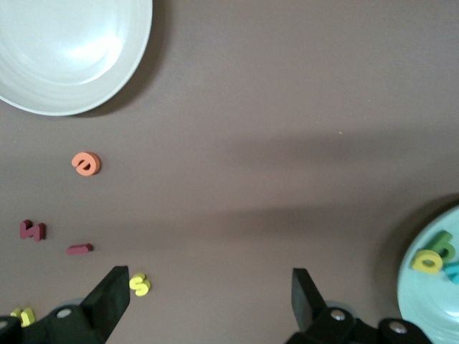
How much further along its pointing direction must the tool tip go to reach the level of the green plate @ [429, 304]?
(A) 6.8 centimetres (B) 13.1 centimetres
B
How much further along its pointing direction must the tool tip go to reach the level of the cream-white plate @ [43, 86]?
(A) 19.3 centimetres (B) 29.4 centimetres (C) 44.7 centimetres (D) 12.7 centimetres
D
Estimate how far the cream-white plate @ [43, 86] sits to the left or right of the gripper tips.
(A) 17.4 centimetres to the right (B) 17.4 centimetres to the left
B
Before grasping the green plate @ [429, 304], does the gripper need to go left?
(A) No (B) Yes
A
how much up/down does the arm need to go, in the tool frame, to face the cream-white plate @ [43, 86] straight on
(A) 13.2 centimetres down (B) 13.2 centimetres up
B
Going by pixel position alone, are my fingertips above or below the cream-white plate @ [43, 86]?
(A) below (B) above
A
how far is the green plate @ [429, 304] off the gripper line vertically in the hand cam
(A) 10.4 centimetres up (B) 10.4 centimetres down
B
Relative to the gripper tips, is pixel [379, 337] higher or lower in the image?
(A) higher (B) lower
B
